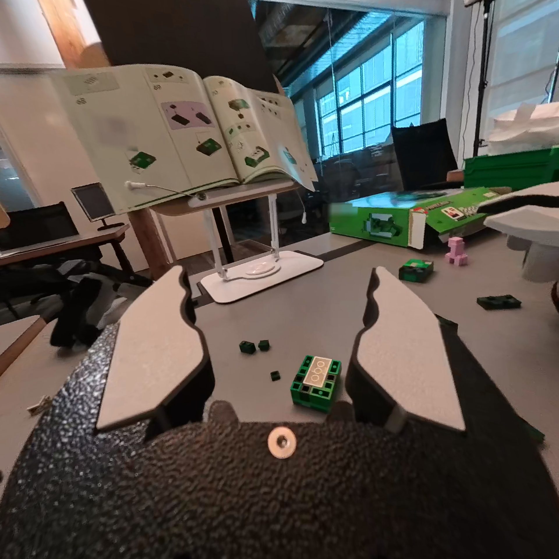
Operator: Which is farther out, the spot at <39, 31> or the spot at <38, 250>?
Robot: The spot at <39, 31>
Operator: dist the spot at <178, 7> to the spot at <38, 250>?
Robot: Roughly 141 cm
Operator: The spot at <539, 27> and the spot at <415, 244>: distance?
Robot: Roughly 452 cm
